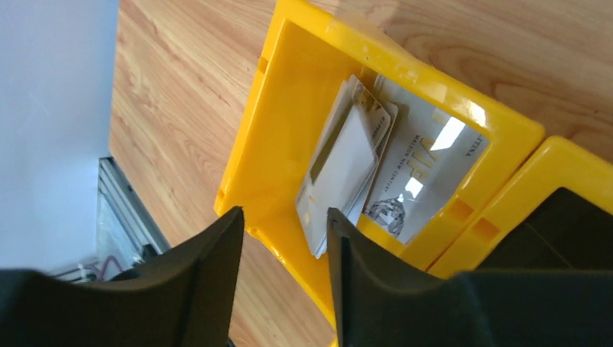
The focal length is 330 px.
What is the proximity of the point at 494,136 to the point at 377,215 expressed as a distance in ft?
0.344

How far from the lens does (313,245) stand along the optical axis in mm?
231

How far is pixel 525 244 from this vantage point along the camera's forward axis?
148mm

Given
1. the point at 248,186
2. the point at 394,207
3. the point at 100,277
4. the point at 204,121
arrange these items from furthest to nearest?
1. the point at 100,277
2. the point at 204,121
3. the point at 248,186
4. the point at 394,207

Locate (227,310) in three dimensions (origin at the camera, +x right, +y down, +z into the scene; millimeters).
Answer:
(-29, 50, 118)

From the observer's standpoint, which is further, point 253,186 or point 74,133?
point 74,133

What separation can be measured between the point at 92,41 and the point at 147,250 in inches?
12.78

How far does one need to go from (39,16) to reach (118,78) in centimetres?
11.2

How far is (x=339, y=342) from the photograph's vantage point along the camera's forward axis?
0.116 meters

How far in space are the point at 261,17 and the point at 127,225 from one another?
1.512ft

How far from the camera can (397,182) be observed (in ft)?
0.610

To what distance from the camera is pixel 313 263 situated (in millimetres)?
232

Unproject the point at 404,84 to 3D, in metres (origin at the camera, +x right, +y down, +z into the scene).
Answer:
(0.035, -0.032, 0.117)

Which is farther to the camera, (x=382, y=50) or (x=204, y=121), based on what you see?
(x=204, y=121)

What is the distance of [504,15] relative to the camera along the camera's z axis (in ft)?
0.519

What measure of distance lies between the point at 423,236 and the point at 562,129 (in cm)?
9.0

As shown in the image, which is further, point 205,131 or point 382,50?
point 205,131

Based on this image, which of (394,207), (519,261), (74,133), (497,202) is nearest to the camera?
(497,202)

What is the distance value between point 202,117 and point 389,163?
0.232m

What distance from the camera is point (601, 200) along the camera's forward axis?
0.286 feet

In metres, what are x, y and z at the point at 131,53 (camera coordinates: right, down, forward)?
(-0.237, -0.163, 0.436)

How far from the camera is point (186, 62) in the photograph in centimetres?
35.0

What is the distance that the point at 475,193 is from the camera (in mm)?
108
